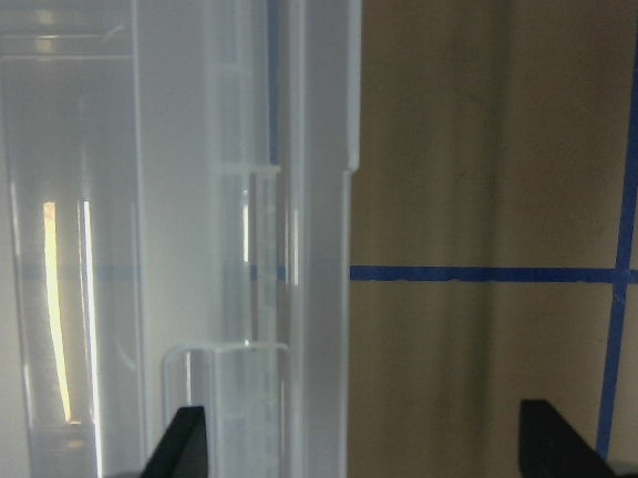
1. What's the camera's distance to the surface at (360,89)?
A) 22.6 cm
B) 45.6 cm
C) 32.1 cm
C
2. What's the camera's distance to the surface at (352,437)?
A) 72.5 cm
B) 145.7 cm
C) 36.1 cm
C
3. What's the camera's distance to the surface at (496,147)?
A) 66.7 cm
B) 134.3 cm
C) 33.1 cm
C
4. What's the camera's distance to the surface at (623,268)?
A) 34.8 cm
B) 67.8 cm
A
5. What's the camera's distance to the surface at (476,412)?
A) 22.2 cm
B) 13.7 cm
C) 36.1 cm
C
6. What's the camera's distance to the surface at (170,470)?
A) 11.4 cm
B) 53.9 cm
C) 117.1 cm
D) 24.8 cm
A
